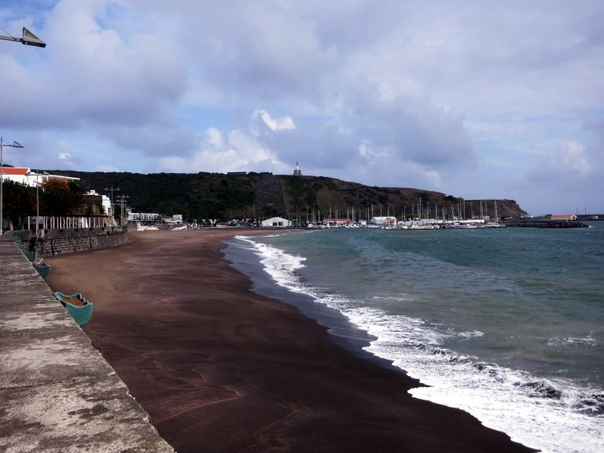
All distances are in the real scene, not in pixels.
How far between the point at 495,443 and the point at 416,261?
2611cm

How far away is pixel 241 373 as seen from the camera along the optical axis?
23.2ft

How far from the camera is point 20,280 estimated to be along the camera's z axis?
30.9ft

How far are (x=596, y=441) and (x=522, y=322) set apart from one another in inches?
269

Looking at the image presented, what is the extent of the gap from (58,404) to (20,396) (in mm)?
397

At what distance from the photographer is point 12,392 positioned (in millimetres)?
3352

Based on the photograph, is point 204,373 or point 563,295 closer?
point 204,373

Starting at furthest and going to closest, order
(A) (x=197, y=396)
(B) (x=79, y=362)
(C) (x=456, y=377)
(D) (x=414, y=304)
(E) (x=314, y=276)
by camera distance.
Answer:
(E) (x=314, y=276) → (D) (x=414, y=304) → (C) (x=456, y=377) → (A) (x=197, y=396) → (B) (x=79, y=362)

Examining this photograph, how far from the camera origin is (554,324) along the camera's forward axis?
11.7m

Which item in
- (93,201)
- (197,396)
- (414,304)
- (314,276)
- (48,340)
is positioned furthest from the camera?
(93,201)

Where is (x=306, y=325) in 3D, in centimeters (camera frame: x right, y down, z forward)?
(10, 233, 1098)

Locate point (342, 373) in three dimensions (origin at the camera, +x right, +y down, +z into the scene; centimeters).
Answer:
(64, 234, 743)

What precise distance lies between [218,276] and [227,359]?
12949 mm

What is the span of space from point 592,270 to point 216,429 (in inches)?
1036

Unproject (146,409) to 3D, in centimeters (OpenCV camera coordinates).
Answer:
(-178, 210, 538)

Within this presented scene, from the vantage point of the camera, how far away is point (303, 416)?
219 inches

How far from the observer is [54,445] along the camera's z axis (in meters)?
2.58

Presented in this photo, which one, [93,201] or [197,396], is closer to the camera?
[197,396]

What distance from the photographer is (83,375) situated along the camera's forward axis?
360 centimetres

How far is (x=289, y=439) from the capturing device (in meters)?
4.94

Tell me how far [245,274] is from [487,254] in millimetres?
24455

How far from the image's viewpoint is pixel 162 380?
21.1ft

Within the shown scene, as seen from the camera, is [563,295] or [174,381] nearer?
[174,381]
